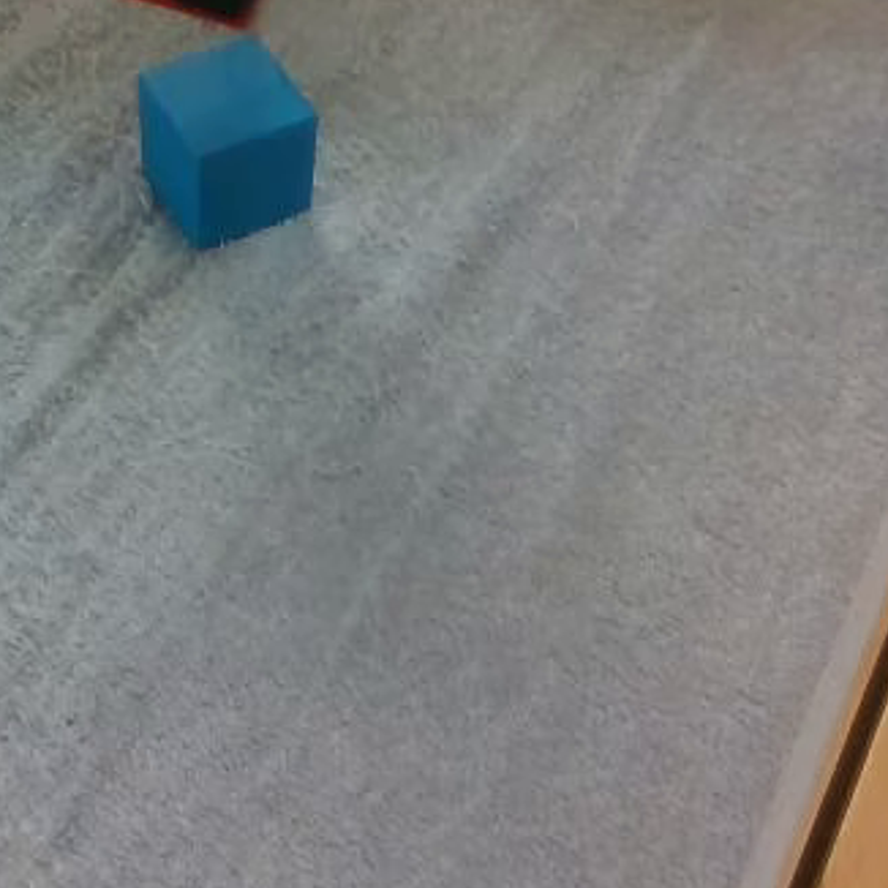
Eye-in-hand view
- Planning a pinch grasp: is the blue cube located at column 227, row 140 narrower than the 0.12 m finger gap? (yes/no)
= Yes.
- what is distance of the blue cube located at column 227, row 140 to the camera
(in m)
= 0.437
